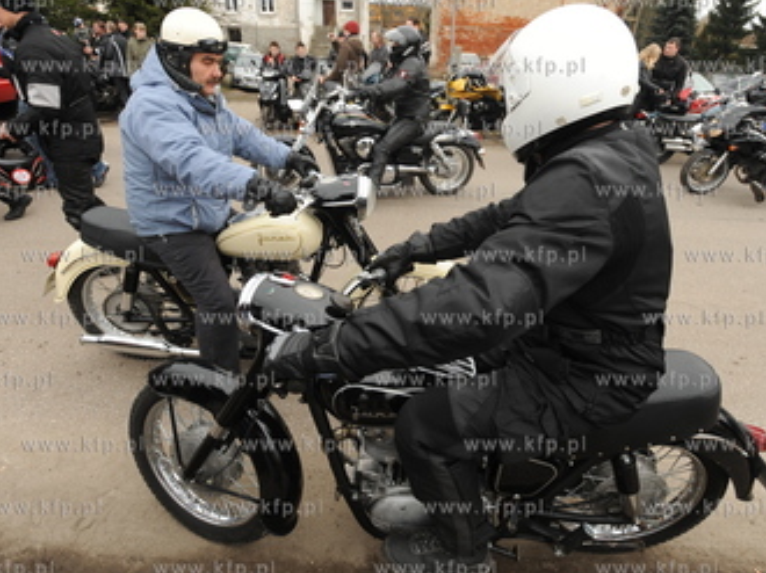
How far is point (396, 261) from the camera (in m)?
1.443
